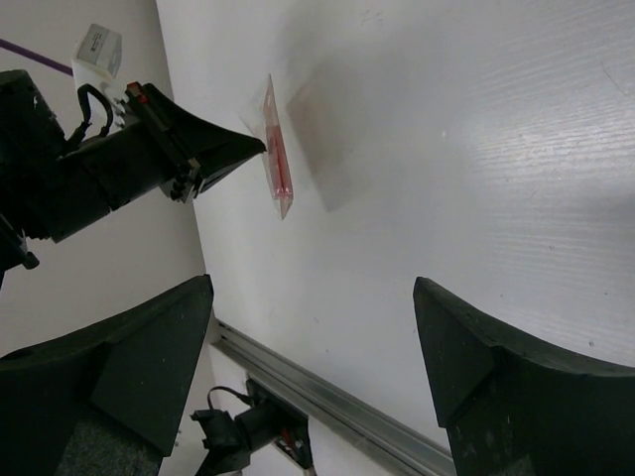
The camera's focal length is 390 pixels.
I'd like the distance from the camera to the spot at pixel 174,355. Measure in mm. Somewhere near 114 mm.
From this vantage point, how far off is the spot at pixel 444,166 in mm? 295 mm.
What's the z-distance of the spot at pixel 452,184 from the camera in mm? About 293 mm from the camera.
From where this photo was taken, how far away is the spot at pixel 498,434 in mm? Looks like 77 mm.
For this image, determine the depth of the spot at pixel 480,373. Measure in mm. It's about 85 mm away.
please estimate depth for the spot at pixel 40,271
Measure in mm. Estimated at 693 mm.
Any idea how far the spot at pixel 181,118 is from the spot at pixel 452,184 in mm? Around 247 mm.
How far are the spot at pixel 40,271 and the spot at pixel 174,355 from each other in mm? Looks like 746 mm.
